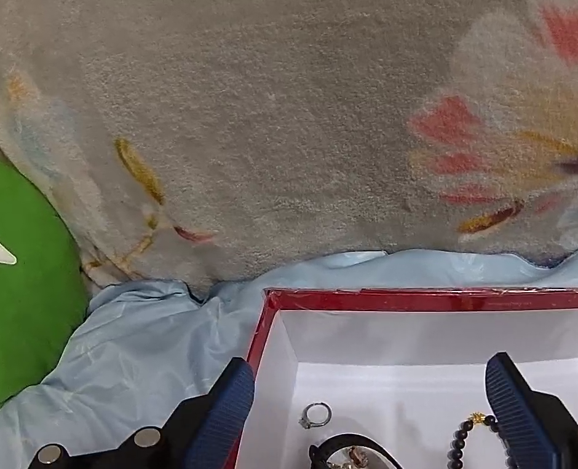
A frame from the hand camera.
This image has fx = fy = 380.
Tell me how far into the scene the spot at (136, 269) sits, measured from the camera.
(A) 655 millimeters
(B) 154 millimeters
(C) 405 millimeters
(D) 250 millimeters
C
How far are the spot at (430, 204) and the spot at (167, 230) from each other?
(A) 368 millimeters
(B) 237 millimeters
B
Compute the norm of the vector from the spot at (183, 96) to the spot at (136, 269).
(A) 363 millimeters
(B) 577 millimeters
(C) 228 millimeters
C
Guess how far the spot at (238, 368) is from the lens.
(A) 26 millimeters
(B) 53 millimeters
(C) 110 millimeters
(D) 229 millimeters
C
The spot at (183, 96) — depth?
(A) 246 millimeters
(B) 430 millimeters
(C) 751 millimeters
A
Checking: how far is the spot at (147, 466) from the spot at (341, 358)?
(A) 163 millimeters
(B) 234 millimeters
B
